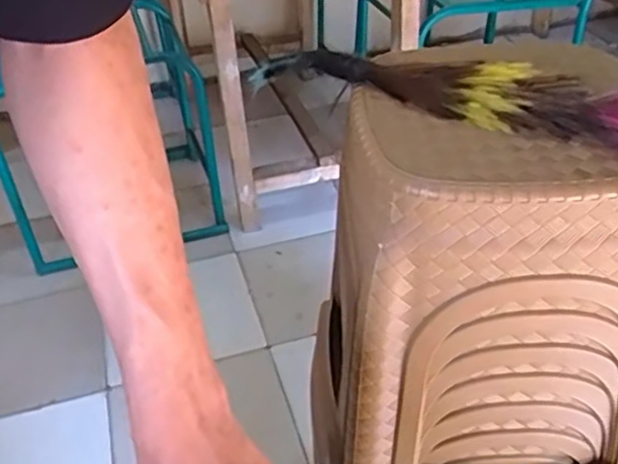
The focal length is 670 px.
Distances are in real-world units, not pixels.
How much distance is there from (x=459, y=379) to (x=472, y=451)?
3.80 inches

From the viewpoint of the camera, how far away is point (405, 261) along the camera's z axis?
0.515 metres

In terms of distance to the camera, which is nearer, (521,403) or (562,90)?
(562,90)

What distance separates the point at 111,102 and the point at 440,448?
1.476 ft

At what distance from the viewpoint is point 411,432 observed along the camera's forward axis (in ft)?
1.947

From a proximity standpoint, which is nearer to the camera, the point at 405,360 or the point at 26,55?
the point at 26,55

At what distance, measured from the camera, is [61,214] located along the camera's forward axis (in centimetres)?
36.7

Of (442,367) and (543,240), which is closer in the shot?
(543,240)

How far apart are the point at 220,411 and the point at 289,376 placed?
2.963 feet

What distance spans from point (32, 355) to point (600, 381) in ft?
3.545

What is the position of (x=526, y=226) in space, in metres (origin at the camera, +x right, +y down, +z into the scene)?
(0.157, -0.004, 0.486)

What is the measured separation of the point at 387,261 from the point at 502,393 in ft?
0.581

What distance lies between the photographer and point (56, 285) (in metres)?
1.449

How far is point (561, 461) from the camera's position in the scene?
2.125ft

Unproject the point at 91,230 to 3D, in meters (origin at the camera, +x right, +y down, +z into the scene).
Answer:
(-0.116, -0.001, 0.362)

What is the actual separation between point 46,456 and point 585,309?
90.5 cm

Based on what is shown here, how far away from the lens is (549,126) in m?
0.533

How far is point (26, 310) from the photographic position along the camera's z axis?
139.8 centimetres

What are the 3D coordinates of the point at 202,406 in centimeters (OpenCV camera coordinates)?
(-5.9, 9.7, 38.1)

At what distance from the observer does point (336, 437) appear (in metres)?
0.704

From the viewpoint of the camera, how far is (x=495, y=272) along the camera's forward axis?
1.669ft

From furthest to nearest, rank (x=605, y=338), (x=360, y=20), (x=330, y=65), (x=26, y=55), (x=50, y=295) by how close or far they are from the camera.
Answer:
1. (x=360, y=20)
2. (x=50, y=295)
3. (x=330, y=65)
4. (x=605, y=338)
5. (x=26, y=55)

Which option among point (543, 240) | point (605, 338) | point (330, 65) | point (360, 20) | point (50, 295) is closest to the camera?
point (543, 240)
